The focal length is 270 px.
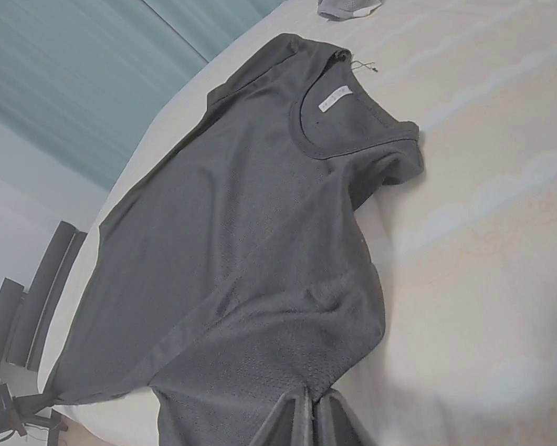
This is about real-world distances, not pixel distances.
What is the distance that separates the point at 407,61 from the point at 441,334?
8.83 inches

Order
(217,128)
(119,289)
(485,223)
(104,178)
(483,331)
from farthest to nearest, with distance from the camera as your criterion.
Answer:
(104,178)
(217,128)
(119,289)
(485,223)
(483,331)

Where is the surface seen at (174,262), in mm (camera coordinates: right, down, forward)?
(-100, 36, 251)

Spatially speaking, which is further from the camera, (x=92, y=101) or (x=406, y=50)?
(x=92, y=101)

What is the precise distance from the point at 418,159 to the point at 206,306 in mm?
159

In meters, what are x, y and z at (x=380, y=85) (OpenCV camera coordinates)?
(0.084, -0.117, 0.209)

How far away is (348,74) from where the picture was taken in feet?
0.802

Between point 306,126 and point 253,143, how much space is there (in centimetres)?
6.0

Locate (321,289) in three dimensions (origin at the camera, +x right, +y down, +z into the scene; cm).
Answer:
(1.8, 2.9, 11.5)

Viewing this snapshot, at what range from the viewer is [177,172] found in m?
0.385

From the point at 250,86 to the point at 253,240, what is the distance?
0.997 feet

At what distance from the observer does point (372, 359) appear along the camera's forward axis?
100 millimetres

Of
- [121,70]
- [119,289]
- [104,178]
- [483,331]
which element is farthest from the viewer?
[104,178]

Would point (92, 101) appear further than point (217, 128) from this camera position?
Yes

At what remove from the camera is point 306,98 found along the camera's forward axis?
268 millimetres

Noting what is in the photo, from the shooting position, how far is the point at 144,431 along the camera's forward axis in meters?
0.186

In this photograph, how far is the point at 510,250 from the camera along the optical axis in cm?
8.7

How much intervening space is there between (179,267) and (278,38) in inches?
14.85

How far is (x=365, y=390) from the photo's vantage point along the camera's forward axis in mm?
96

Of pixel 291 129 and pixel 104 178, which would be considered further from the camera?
pixel 104 178

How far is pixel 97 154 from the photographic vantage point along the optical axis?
82.63 inches

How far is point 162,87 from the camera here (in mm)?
1651

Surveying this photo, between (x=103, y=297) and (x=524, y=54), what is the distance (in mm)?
517
